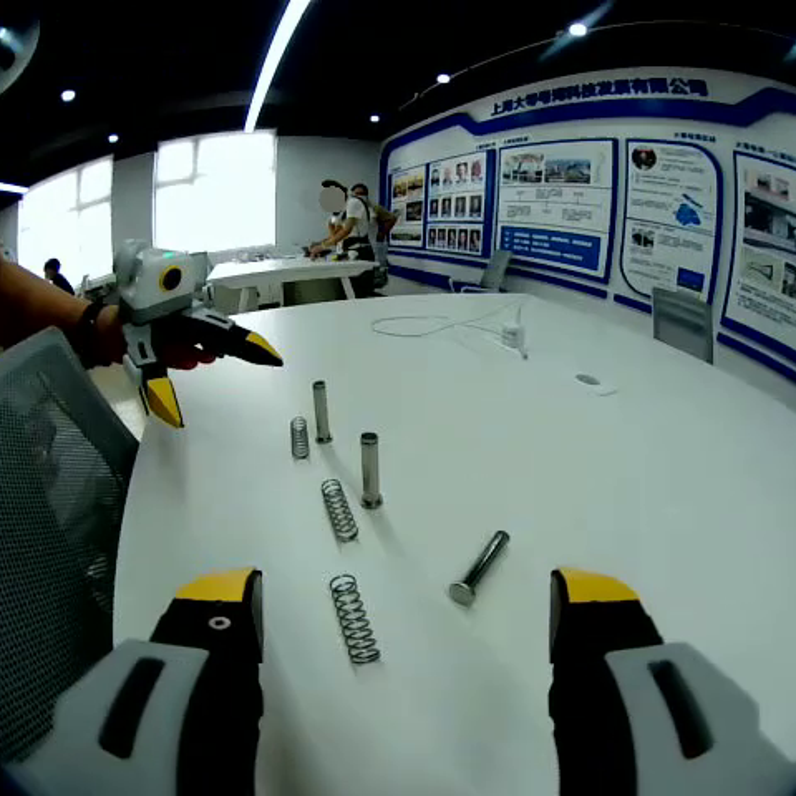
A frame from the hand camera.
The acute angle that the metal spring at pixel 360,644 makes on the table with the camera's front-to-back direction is 19 degrees.
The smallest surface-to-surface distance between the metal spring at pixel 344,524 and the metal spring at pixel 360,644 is 3.0 centimetres.
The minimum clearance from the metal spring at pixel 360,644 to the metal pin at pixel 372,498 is 6.2 centimetres.
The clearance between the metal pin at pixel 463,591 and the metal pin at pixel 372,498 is 8.1 centimetres.
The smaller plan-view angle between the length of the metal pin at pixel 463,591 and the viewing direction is 41 degrees.
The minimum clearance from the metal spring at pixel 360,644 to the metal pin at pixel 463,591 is 4.7 centimetres.
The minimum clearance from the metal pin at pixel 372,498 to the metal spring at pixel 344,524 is 1.1 centimetres.
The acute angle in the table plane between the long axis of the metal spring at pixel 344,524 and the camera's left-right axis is 69 degrees.
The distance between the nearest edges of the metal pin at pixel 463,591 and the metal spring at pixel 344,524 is 7.3 centimetres.
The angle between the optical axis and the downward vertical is 64 degrees.
